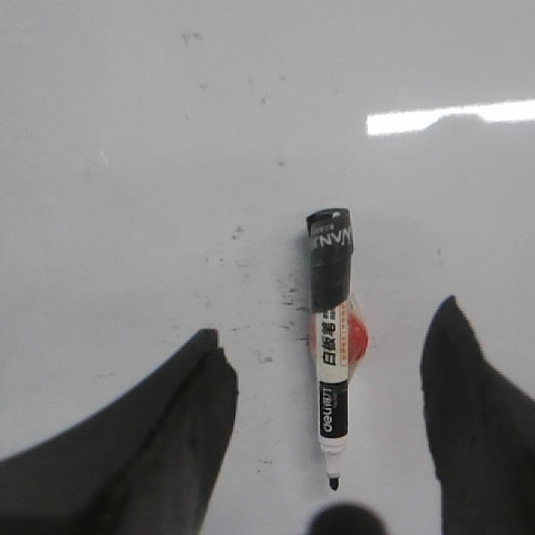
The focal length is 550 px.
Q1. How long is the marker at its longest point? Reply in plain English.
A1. It's about 14.9 centimeters long.

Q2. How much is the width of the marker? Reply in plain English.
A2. roughly 1.9 centimeters

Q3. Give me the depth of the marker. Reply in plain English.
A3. The camera is 26.7 centimeters from the marker.

